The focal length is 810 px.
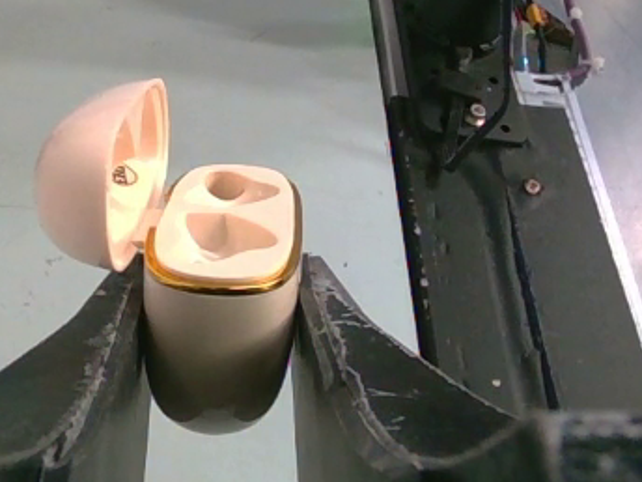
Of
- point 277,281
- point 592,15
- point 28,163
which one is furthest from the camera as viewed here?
point 592,15

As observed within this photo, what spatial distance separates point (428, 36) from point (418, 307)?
0.630 feet

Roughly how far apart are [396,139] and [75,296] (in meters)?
0.214

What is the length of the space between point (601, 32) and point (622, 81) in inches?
1.87

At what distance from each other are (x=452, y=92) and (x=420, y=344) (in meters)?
0.163

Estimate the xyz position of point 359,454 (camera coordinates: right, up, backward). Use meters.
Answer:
(0.003, -0.017, -0.068)

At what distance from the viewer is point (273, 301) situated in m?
0.112

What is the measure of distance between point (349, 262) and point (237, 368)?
1.038 feet

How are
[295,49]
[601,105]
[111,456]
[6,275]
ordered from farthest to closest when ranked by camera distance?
[601,105] > [295,49] > [6,275] > [111,456]

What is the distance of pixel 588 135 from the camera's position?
0.528 meters

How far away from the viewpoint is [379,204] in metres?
0.455

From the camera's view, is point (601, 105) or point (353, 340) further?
point (601, 105)

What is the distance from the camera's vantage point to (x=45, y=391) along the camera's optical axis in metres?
0.084

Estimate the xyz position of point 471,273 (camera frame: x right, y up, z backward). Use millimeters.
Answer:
(79, -17, -444)

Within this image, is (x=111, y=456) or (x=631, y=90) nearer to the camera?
(x=111, y=456)

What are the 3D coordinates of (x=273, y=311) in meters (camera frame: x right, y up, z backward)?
(-0.007, -0.010, -0.113)

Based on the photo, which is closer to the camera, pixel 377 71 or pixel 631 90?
pixel 377 71

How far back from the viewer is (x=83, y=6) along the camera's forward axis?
473 mm

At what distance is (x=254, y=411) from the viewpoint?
12.0cm

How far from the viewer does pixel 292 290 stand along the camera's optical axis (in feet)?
0.380

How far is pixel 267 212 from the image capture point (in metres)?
0.117

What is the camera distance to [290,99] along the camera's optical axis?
1.573 ft

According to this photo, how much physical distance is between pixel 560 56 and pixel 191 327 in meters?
0.509
